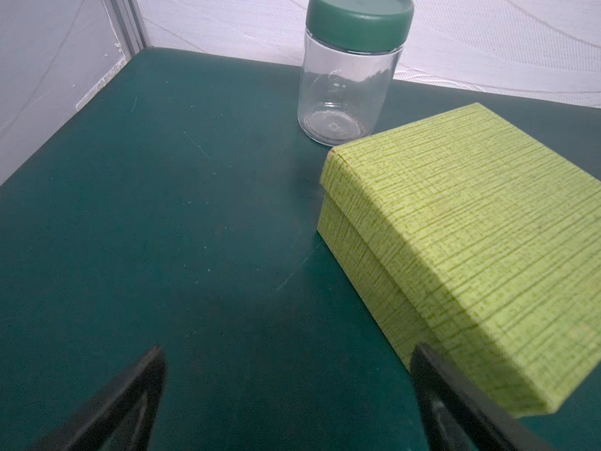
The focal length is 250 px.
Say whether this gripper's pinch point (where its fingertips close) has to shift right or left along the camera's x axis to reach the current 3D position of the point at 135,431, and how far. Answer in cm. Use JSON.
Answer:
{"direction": "left", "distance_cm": 4.7}

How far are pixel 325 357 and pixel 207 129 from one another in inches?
8.90

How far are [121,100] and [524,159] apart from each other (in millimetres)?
373

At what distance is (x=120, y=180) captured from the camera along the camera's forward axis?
0.688 ft

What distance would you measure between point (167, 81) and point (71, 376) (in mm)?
303

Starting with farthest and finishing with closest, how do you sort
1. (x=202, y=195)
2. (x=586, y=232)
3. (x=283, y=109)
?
(x=283, y=109), (x=202, y=195), (x=586, y=232)

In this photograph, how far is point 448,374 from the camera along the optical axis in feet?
0.26

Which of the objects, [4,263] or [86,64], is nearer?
[4,263]

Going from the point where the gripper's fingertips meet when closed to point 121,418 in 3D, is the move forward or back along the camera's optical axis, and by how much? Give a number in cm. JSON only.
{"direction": "back", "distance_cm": 2.5}

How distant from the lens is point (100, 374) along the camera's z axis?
0.14 m

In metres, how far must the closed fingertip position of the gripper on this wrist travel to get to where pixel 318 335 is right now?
0.07

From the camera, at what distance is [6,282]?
15.6 centimetres

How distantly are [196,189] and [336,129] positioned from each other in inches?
5.31

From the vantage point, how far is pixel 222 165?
0.753 feet

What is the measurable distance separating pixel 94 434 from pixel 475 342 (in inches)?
4.85

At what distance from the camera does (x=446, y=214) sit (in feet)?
0.40

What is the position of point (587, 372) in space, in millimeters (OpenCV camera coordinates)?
(94, 45, 89)

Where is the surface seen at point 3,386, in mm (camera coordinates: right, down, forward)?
(-156, 79, 128)

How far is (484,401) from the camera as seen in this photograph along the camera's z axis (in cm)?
7.0

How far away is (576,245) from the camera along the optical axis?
0.12 metres

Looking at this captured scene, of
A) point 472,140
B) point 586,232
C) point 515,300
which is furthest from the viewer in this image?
point 472,140

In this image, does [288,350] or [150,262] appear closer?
[288,350]

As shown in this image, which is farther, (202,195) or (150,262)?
(202,195)

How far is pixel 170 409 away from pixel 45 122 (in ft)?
1.01

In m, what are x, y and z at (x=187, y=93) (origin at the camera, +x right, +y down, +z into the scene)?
(-0.136, -0.149, 0.292)

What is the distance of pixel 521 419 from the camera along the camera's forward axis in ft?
0.48

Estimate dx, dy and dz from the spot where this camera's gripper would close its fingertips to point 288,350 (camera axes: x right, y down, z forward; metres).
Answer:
(-0.002, 0.021, 0.056)
